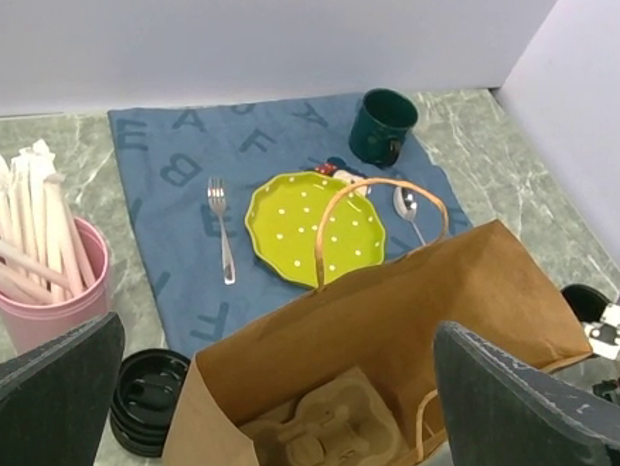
**How far do you reckon the spot at (x=535, y=2) is from the spot at (x=474, y=245) (centimetres)?**
~70.6 centimetres

**Give me the range from the camera to the spot at (x=337, y=252). Report lengths in centimetres.**
~75.8 centimetres

**Looking from the camera, how much further away is the spot at (x=535, y=2) than the spot at (x=171, y=228) (centimetres)?**
~25.0 centimetres

**Which is further into the scene, the spot at (x=474, y=245) or the spot at (x=183, y=26)?**
the spot at (x=183, y=26)

**What's the range from the camera to the spot at (x=266, y=29) (centimetres)?**
~81.4 centimetres

**How far from the camera would you say the spot at (x=225, y=300) is (centimetres)?**
~67.6 centimetres

**What's the 3D distance the spot at (x=225, y=300) to the spot at (x=171, y=228) (centimetres)?**
~12.4 centimetres

**The spot at (x=266, y=29) to the spot at (x=337, y=252), how far (centimetres)?**
~34.1 centimetres

